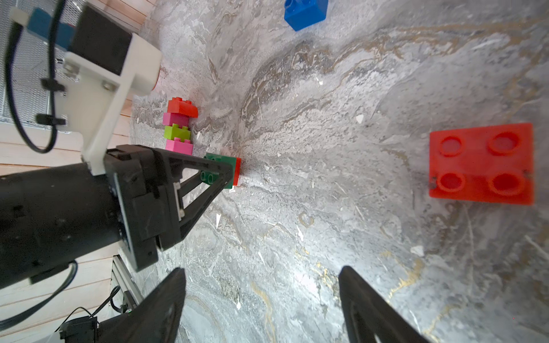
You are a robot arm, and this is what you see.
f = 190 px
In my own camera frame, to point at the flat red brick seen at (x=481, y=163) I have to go up.
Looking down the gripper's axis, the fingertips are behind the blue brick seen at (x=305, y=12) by fourteen centimetres.
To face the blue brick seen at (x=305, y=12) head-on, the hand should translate three centimetres right and thirteen centimetres up.
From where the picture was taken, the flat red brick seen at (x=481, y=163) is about nine centimetres away.
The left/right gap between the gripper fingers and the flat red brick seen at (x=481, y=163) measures ten centimetres right.
